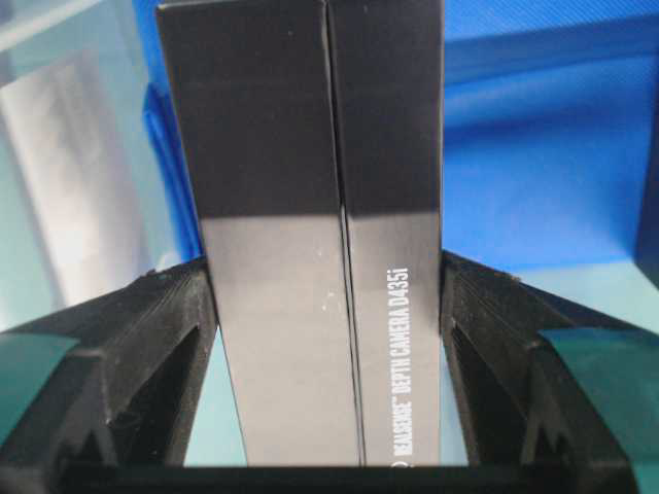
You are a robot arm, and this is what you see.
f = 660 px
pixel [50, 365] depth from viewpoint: 3.7 inches.
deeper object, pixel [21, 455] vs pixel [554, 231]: Pixel [554, 231].
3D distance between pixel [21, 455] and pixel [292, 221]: 3.1 inches.
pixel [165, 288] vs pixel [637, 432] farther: Pixel [165, 288].
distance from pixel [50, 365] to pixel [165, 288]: 1.6 inches.
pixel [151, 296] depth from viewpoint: 4.9 inches.
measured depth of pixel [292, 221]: 5.8 inches.
